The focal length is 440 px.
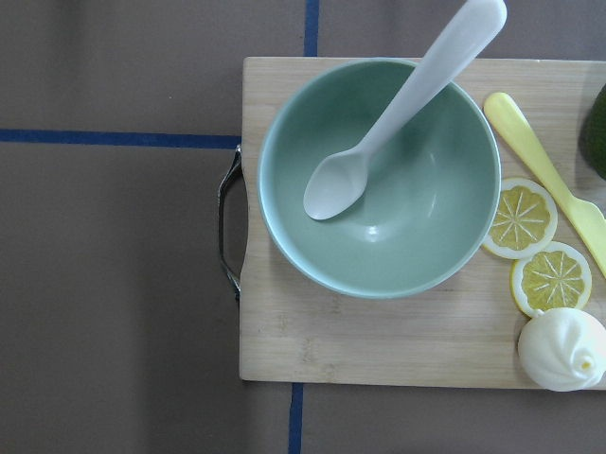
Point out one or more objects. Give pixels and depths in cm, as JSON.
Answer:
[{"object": "green bowl", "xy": [417, 228], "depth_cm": 28.6}, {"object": "board", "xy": [285, 340], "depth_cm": 32.6}]

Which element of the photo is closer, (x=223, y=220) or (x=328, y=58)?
(x=328, y=58)

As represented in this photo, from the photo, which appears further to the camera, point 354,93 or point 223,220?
point 223,220

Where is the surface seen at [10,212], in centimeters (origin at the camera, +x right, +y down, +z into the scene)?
(-23.0, -1.0, 34.2)

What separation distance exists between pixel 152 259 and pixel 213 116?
12.0cm

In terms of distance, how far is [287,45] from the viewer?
0.330 metres

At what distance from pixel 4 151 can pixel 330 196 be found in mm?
259

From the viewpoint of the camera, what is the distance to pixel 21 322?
13.63 inches

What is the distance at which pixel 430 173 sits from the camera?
0.285 metres

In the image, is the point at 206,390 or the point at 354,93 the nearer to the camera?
the point at 354,93

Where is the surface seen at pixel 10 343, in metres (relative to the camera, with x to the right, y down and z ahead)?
(-0.233, 0.094, 0.347)

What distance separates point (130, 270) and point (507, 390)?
1.006 ft

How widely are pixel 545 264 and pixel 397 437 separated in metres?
0.173

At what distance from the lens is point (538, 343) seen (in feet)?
0.980

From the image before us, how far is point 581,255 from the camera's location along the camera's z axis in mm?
318

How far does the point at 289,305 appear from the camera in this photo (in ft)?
1.064

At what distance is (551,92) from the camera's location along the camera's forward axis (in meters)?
0.313

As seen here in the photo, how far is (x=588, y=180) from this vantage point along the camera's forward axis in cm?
31.6
